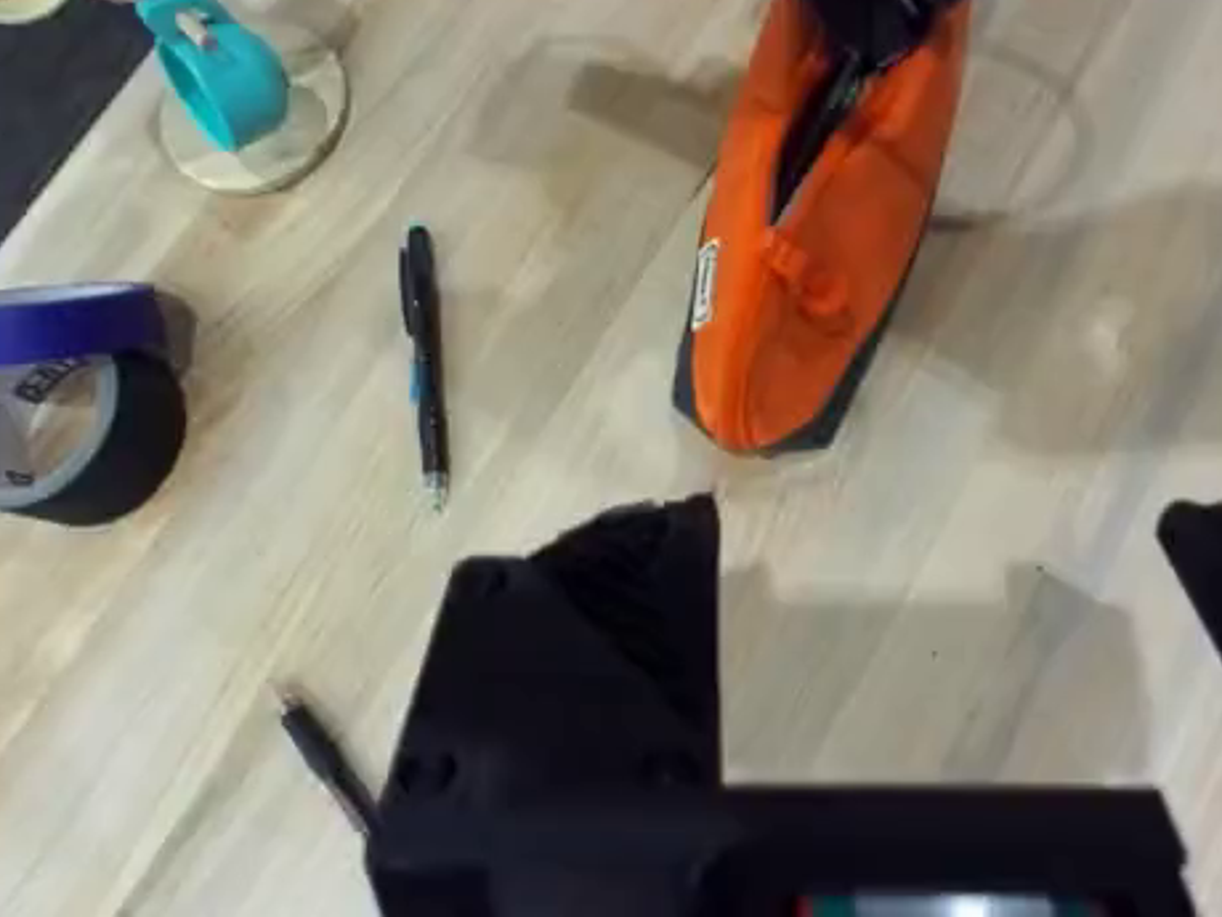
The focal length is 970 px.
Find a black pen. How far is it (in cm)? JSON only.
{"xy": [418, 280], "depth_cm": 47.2}
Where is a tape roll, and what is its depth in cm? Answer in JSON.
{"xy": [81, 487], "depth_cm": 43.1}
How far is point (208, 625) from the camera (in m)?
0.450
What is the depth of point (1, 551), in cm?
47.1
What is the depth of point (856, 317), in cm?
40.6
